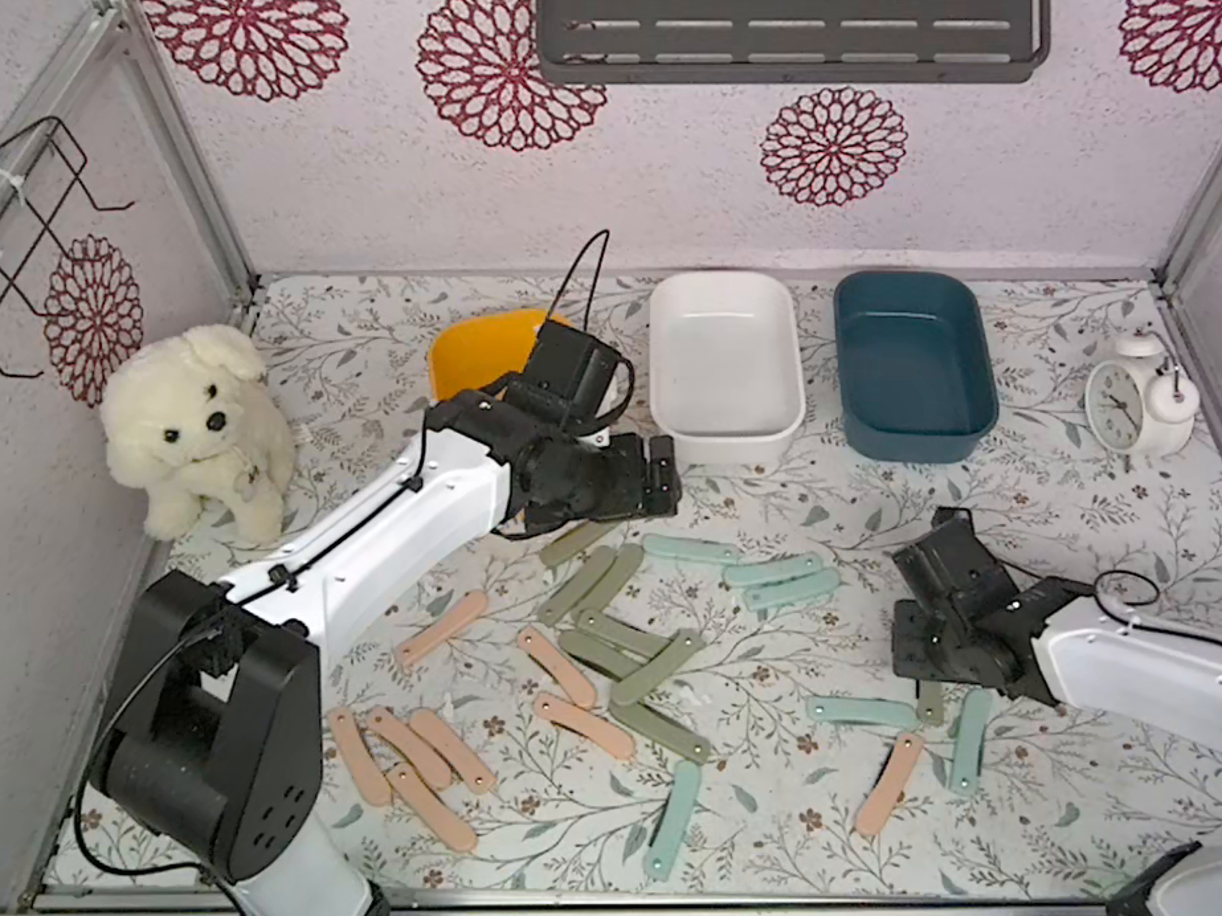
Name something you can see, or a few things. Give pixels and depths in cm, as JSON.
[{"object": "white twin-bell alarm clock", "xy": [1128, 405], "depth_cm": 103.3}, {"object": "teal plastic storage box", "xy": [911, 343], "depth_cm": 121.3}]
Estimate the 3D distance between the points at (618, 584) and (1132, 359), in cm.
57.7
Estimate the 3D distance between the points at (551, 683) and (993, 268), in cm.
77.1
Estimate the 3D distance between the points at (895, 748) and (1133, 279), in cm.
70.6
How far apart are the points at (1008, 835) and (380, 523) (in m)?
0.610
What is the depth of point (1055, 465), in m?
1.064
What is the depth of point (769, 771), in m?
0.859
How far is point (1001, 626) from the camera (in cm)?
66.2
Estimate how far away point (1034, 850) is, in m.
0.819
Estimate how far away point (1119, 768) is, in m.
0.860
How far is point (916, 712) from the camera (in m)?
0.884
